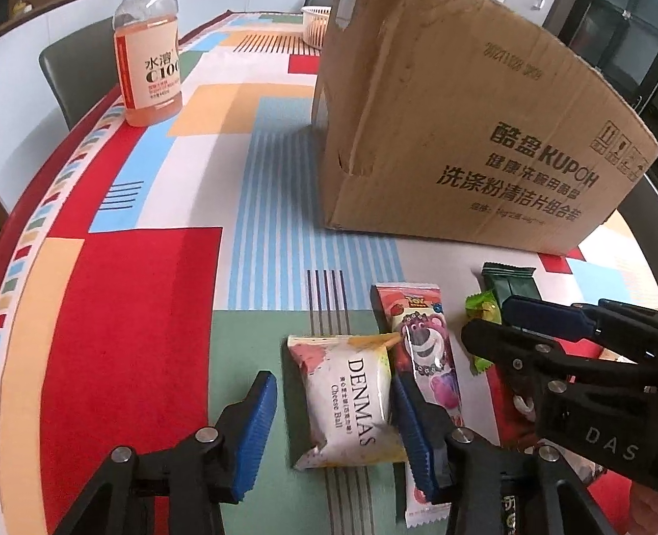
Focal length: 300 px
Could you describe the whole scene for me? A table is covered with a cloth of red, green, blue, orange and white blocks and stripes, with several small snack packets near the front. A large cardboard box with printed writing stands behind them, and a clear bottle of pinkish-orange liquid is at the upper left. Black grippers reach in from the bottom and the right, and a grey chair is visible beyond the table.
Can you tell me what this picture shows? A black robotic gripper with blue-tipped jaws reaches toward small snack packets on a table with a colourful patterned tablecloth.
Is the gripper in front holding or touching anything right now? Its open jaws are on either side of a small snack packet, but they don't appear to be gripping it.
Which of the patterned tablecloth at 131,312 and the spot at pixel 509,292 is at the front, depth-wise? Tell me briefly. Closer: the patterned tablecloth at 131,312
Find the depth of the pink bear-print packet at 426,356. In millimetres, please. Tell me briefly. 135mm, roughly.
What is the direct line distance between the pink bear-print packet at 426,356 and the spot at pixel 513,201, in millimetres? Tell me briefly. Roughly 112mm.
